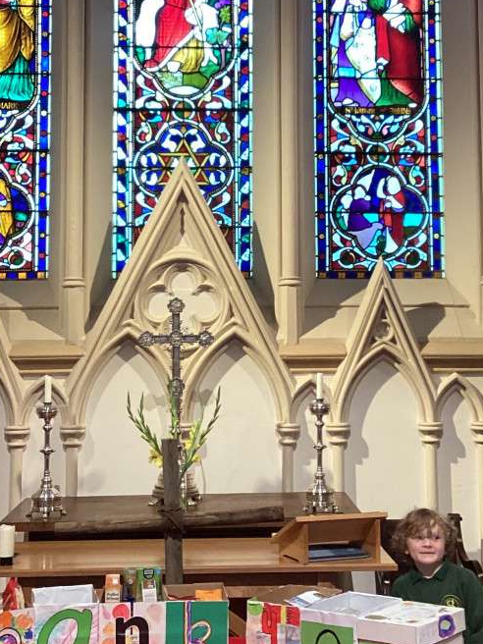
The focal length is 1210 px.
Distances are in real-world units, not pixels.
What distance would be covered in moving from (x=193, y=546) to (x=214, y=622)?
1398 mm

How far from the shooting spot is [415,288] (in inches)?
269

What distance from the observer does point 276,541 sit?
15.7 feet

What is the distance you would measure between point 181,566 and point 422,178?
3.50 metres

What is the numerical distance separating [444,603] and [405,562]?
1378 millimetres

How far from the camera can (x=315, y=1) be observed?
6945 millimetres

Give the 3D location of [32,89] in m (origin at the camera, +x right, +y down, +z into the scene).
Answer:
(-1.20, -1.33, 6.88)

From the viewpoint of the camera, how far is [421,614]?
346 cm

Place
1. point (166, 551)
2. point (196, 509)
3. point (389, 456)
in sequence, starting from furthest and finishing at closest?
point (389, 456), point (196, 509), point (166, 551)

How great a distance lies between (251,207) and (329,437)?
1423mm

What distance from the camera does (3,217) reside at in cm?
684

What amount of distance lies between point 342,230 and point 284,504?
1.87 meters

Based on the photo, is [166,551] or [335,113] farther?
[335,113]

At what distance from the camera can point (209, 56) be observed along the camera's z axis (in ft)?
22.8

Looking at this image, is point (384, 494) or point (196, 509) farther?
point (384, 494)

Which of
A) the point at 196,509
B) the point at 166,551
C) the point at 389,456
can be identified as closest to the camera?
the point at 166,551

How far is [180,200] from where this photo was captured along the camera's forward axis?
6.34 meters

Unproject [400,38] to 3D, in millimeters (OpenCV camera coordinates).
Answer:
(935, -1669, 6994)

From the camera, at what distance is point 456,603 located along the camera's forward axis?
12.7 feet

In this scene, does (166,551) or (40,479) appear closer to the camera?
(166,551)

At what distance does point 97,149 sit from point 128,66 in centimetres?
55

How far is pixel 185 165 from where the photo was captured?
20.7ft

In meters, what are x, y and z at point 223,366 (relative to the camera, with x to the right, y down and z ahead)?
(-0.09, 0.23, 6.31)
